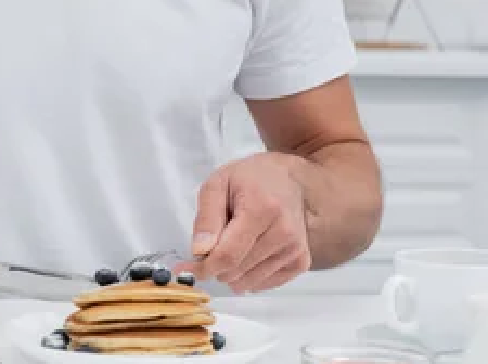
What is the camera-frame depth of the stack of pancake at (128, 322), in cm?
138.7
